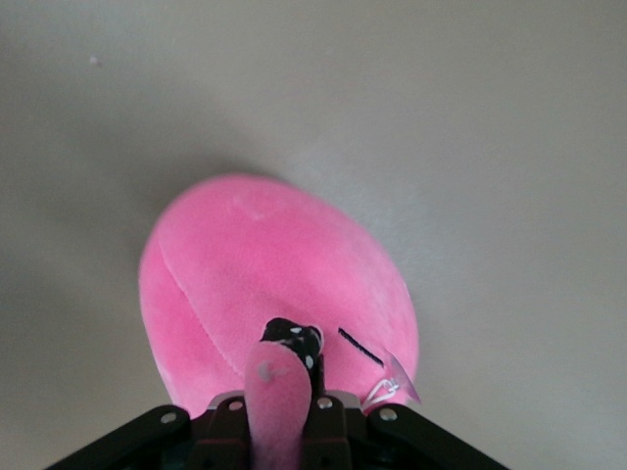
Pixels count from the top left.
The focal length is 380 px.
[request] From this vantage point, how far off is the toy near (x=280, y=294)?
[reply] 24.2 cm.
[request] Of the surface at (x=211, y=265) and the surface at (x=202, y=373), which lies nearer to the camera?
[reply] The surface at (x=202, y=373).
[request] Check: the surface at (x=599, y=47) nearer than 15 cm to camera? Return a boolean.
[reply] False
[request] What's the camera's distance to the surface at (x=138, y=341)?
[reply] 30.1 cm.
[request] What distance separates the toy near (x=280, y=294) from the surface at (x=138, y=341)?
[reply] 14.1 cm.
